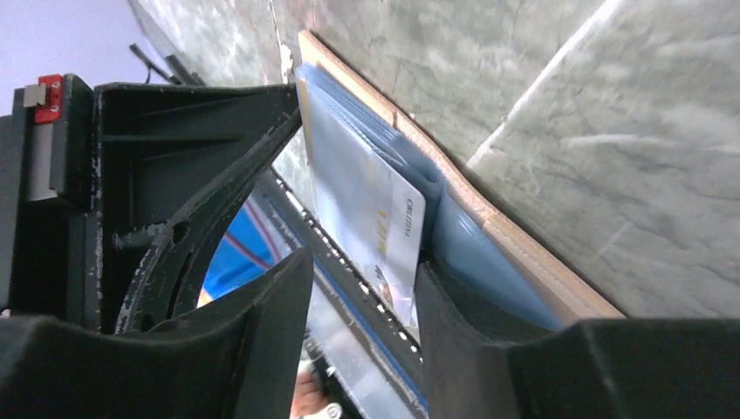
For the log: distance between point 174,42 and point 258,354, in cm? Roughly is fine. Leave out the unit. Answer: 46
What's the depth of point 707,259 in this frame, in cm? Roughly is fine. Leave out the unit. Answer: 6
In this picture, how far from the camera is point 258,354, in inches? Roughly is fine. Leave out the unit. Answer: 3
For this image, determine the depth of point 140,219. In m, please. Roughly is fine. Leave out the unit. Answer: 0.14
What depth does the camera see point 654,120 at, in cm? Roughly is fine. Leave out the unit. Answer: 6
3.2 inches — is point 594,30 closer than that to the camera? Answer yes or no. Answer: yes
